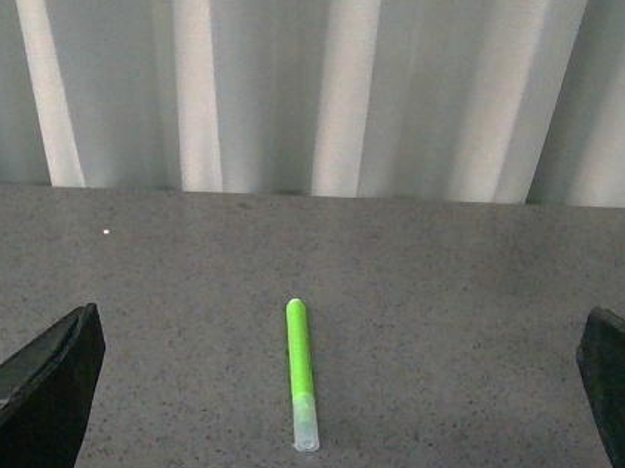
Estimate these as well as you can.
Of the surface at column 297, row 46 and the surface at column 262, row 340, the one in front from the camera's view is the surface at column 262, row 340.
Measured from the camera, the surface at column 515, row 187 is 68.0 centimeters away.
The scene depth at the surface at column 604, row 30 is 60.1 centimeters.
The estimated depth of the surface at column 447, row 33 from the camera is 60.5 centimeters.
Looking through the camera, the surface at column 331, row 225 is about 62.0 centimeters away.
The distance between the camera and the surface at column 462, row 42 comes out to 60.9 centimeters.
